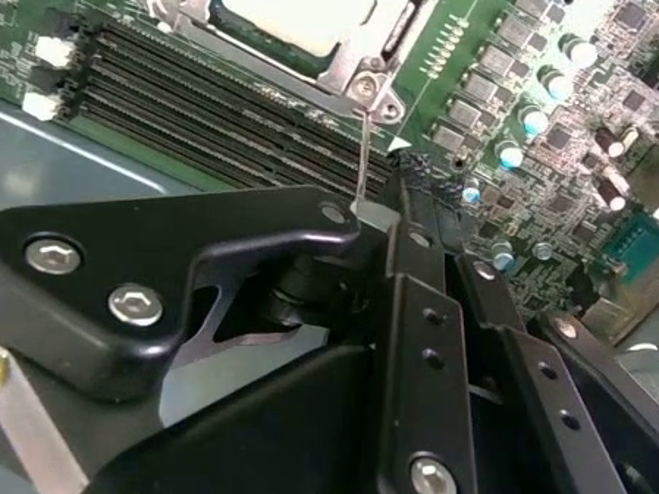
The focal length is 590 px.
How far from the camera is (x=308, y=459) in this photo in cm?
6.8

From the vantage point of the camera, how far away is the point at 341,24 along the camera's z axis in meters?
0.18

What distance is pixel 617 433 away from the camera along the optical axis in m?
0.10

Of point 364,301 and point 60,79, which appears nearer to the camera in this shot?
point 364,301

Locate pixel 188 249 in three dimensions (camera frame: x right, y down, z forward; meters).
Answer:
(-0.020, 0.000, 0.087)

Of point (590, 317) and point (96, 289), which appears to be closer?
point (96, 289)

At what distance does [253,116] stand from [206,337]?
0.13 meters

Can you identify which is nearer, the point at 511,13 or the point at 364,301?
the point at 364,301

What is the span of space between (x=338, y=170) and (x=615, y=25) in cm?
10.6

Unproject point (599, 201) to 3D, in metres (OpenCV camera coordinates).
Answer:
(0.103, -0.017, 0.215)

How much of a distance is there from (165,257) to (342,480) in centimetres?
3.9

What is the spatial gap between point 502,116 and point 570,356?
118 millimetres

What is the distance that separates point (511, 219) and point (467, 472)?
0.562 ft

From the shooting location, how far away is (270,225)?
101 mm

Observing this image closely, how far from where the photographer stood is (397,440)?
0.214 feet

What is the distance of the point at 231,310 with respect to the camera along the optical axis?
10.7 centimetres

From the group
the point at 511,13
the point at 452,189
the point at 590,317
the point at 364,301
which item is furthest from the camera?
the point at 590,317

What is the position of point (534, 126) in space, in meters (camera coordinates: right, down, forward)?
(0.070, -0.041, 0.194)

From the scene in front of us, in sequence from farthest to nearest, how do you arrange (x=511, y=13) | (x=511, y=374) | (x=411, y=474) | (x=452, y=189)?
(x=511, y=13) > (x=452, y=189) > (x=511, y=374) > (x=411, y=474)

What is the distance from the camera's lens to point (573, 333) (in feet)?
0.37

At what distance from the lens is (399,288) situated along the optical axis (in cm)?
9.6

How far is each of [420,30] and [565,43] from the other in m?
0.05

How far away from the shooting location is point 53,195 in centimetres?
19.3
